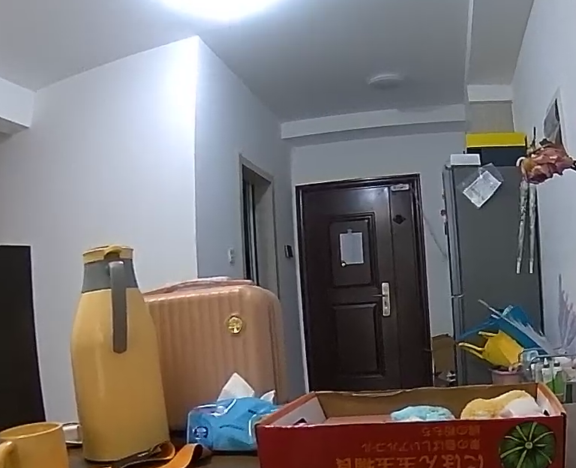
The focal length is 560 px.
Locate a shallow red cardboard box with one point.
x=412, y=453
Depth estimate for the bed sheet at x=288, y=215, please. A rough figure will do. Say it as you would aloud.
not in this picture
